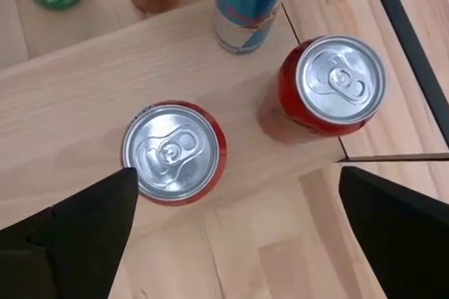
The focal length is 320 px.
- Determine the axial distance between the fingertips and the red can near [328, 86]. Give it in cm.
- 9 centimetres
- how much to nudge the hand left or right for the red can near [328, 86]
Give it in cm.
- right: 6 centimetres
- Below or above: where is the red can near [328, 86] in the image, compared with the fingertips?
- above
